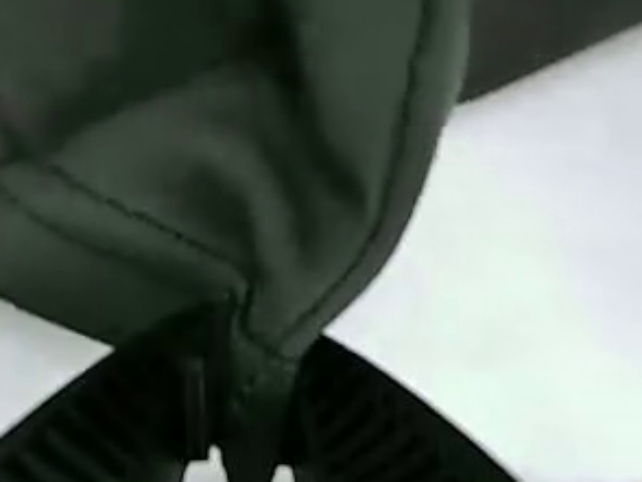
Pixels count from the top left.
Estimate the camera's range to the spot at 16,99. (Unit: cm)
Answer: 15 centimeters, roughly.
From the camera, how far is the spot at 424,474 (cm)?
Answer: The camera is 10 centimeters from the spot at 424,474.
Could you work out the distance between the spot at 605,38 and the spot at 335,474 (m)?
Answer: It's about 0.08 meters.
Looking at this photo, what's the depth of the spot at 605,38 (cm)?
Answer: I'd say 15 centimeters.
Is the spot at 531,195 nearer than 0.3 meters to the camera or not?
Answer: Yep
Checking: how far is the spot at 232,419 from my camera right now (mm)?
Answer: Roughly 125 millimeters from the viewpoint.
